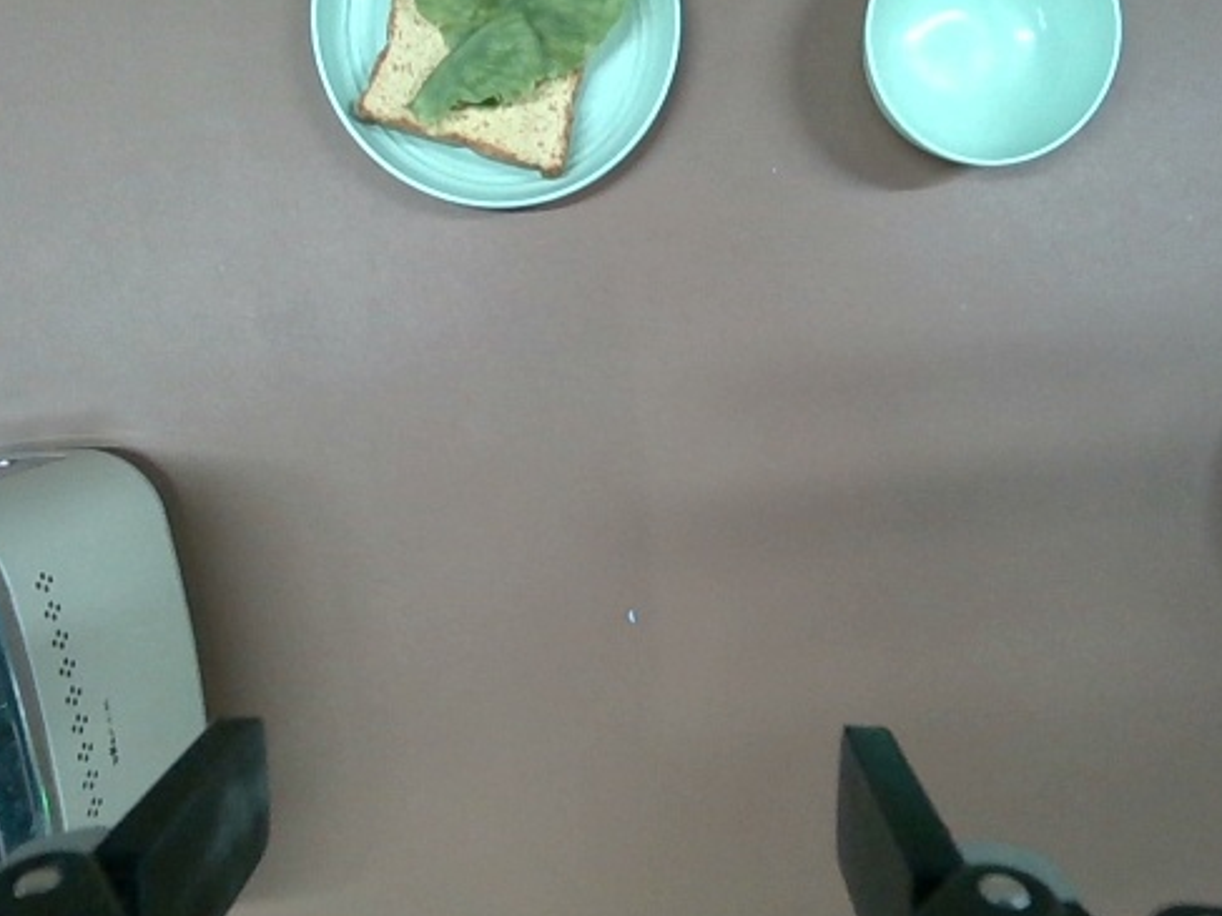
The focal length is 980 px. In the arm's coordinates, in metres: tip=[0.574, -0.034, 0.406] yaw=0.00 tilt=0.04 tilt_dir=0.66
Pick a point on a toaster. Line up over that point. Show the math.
Toaster: at (1, 671)
Going straight down, the gripper lands at: (579, 473)
Error right in the image ≈ -0.238 m
Error up in the image ≈ -0.054 m
Image right, in the arm's axes = (cos(yaw), sin(yaw)) = (cos(0.00), sin(0.00)) = (1.000, 0.000)
Image up, in the arm's axes = (-sin(yaw), cos(yaw)) = (0.000, 1.000)
Move = error right × image right + error up × image up = -0.238 × (1.000, 0.000) + (-0.054) × (0.000, 1.000) = (-0.238, -0.054) m
New position = tip + move = (0.574, -0.034) + (-0.238, -0.054) = (0.336, -0.088) m
Length of the move = √((-0.238)² + (-0.054)²) = 0.244 m
Lined up already (within 0.02 m)? 0.244 ≥ 0.02, so no
